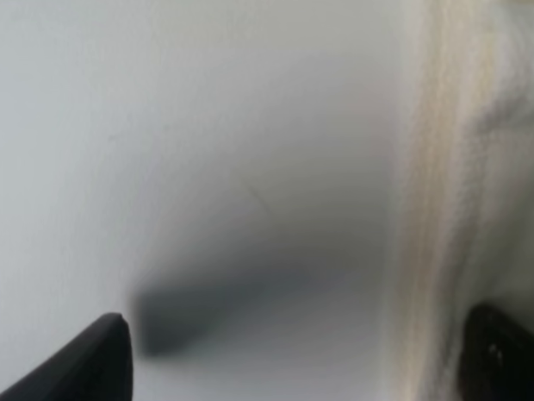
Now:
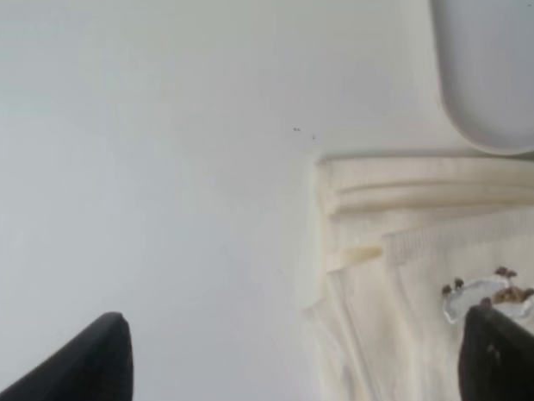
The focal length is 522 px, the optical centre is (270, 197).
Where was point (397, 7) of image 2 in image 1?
out of view
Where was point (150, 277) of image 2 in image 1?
out of view
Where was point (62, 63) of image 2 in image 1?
out of view
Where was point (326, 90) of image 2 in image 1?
out of view
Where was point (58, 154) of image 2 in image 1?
out of view
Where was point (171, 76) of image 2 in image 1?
out of view
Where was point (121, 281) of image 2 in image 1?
out of view
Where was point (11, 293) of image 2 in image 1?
out of view
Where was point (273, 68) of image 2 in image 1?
out of view
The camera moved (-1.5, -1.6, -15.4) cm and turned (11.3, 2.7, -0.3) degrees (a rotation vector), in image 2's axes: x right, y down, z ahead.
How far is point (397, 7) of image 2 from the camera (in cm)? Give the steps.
In image 1: out of view, so can't triangulate
Depth by eye ≈ 24.6 cm
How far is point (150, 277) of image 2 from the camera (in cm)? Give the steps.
In image 1: out of view, so can't triangulate
Depth by eye ≈ 27.3 cm
